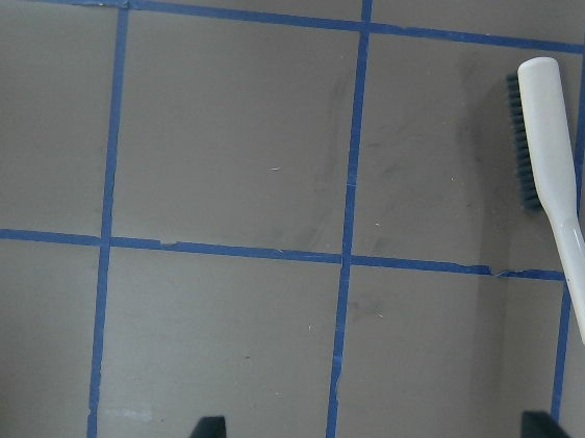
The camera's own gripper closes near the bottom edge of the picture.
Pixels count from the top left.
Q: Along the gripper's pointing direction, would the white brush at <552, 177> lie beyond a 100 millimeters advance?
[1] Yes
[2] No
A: 1
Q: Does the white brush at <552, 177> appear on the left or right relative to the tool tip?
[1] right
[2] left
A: 1
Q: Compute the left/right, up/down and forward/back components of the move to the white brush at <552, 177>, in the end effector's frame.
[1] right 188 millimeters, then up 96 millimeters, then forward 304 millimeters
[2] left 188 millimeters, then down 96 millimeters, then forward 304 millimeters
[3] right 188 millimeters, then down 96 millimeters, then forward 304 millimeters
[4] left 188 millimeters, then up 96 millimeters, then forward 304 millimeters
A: 1
